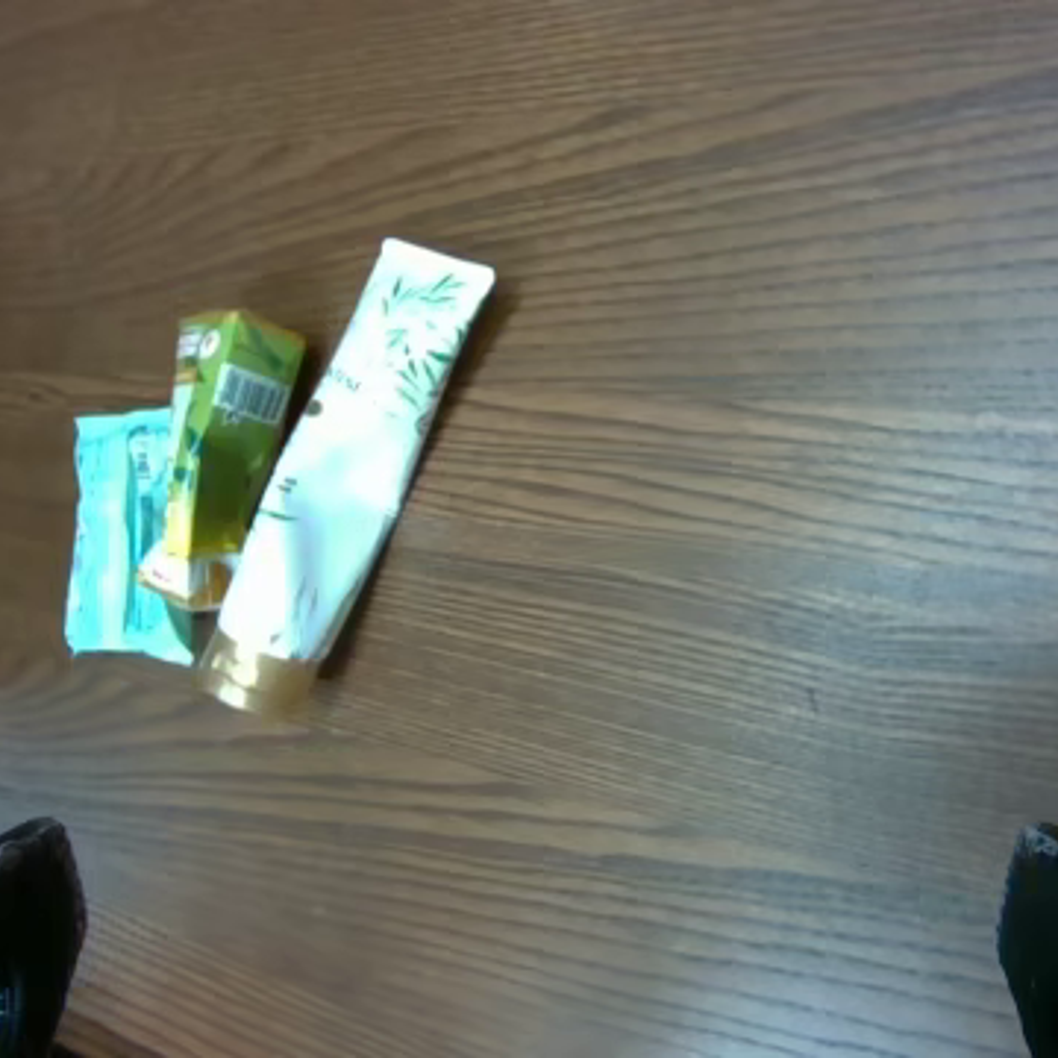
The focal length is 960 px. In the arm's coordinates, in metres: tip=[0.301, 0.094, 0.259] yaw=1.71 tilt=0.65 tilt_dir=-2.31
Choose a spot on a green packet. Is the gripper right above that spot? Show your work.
Green packet: at (245, 354)
Going straight down, the gripper lands at: (869, 663)
Error right in the image ≈ -0.255 m
Error up in the image ≈ 0.129 m
Image right, in the arm's axes = (cos(yaw), sin(yaw)) = (cos(1.71), sin(1.71)) = (-0.139, 0.990)
Image up, in the arm's axes = (-sin(yaw), cos(yaw)) = (-0.990, -0.139)
Move = error right × image right + error up × image up = -0.255 × (-0.139, 0.990) + 0.129 × (-0.990, -0.139) = (-0.092, -0.270) m
Goal = tip + move = (0.301, 0.094) + (-0.092, -0.270) = (0.209, -0.176) m
Length of the move = √((-0.092)² + (-0.270)²) = 0.285 m
Lined up (within 0.02 m)? 0.285 ≥ 0.02, so no
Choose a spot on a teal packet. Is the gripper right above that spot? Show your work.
Teal packet: at (121, 618)
Going straight down, the gripper lands at: (869, 663)
Error right in the image ≈ -0.345 m
Error up in the image ≈ 0.009 m
Image right, in the arm's axes = (cos(yaw), sin(yaw)) = (cos(1.71), sin(1.71)) = (-0.139, 0.990)
Image up, in the arm's axes = (-sin(yaw), cos(yaw)) = (-0.990, -0.139)
Move = error right × image right + error up × image up = -0.345 × (-0.139, 0.990) + 0.009 × (-0.990, -0.139) = (0.039, -0.343) m
Goal = tip + move = (0.301, 0.094) + (0.039, -0.343) = (0.340, -0.249) m
Length of the move = √(0.039² + (-0.343)²) = 0.345 m
Lined up (within 0.02 m)? 0.345 ≥ 0.02, so no
